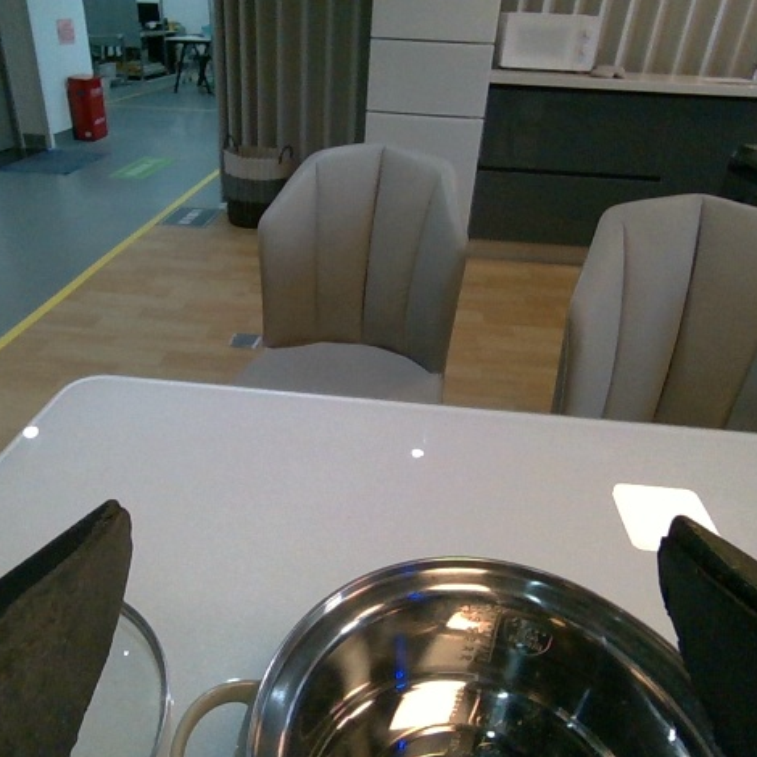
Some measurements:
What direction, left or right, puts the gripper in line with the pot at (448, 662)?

Hmm, right.

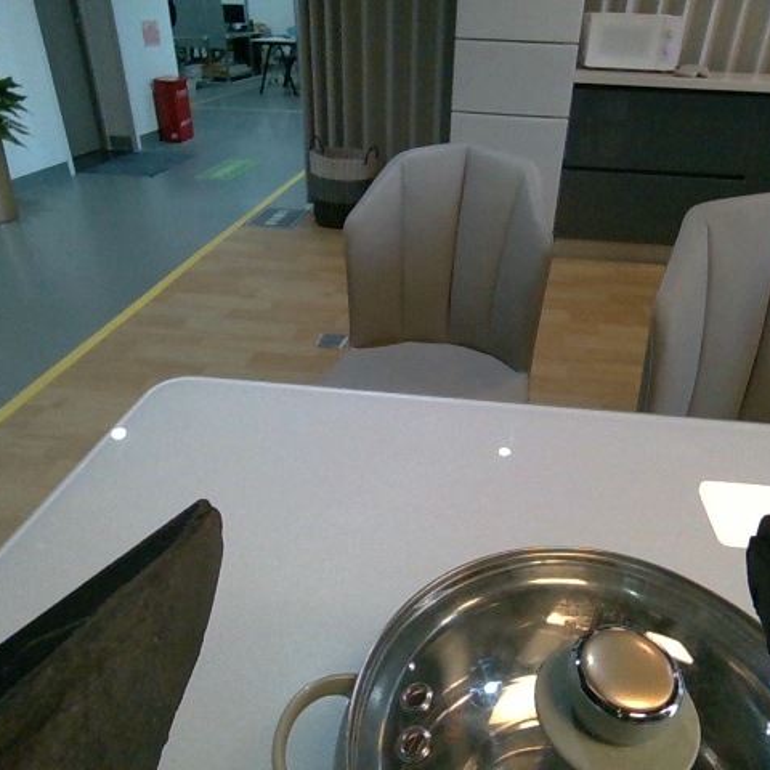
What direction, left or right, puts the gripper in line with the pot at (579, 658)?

Hmm, right.

